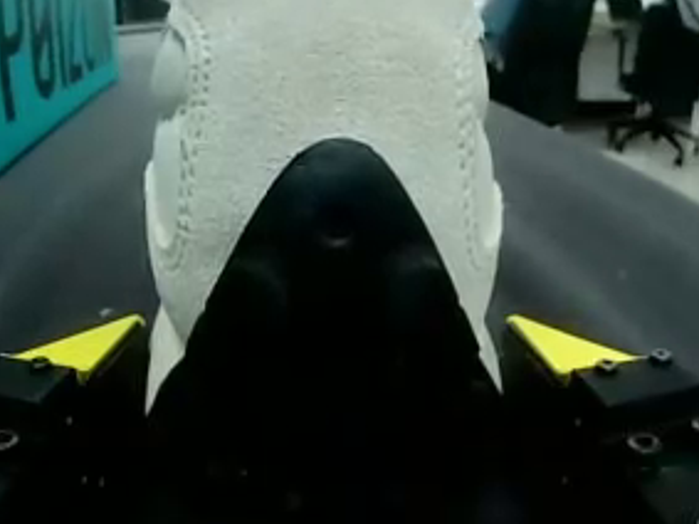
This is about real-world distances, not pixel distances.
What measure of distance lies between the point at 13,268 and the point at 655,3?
3.022 m

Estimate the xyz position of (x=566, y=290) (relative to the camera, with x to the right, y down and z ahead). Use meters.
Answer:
(0.077, 0.013, 0.175)

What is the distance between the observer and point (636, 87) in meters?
2.617

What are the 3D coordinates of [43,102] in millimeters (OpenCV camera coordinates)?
(-235, -111, 335)

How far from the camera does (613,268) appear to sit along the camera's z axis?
0.188 m

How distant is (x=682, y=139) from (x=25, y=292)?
12.162 ft

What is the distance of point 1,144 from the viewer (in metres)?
0.268

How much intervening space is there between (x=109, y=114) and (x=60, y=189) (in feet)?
0.591

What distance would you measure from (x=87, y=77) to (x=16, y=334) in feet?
1.309

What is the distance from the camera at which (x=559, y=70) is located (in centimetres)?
203.0

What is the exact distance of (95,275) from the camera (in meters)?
0.180

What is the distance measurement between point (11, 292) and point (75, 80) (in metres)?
0.329

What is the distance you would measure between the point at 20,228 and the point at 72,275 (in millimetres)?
61

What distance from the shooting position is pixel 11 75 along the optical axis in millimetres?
276

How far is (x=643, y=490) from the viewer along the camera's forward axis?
0.189 feet

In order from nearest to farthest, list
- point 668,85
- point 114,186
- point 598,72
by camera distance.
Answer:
point 114,186 → point 668,85 → point 598,72

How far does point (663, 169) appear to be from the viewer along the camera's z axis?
8.382 ft

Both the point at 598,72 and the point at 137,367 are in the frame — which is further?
the point at 598,72

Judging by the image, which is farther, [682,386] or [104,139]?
[104,139]

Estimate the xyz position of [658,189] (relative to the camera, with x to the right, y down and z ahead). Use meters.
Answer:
(0.178, -0.033, 0.263)

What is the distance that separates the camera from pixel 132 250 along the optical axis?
0.199m

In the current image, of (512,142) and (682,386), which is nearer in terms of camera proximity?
(682,386)

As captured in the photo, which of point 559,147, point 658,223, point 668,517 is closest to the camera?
point 668,517
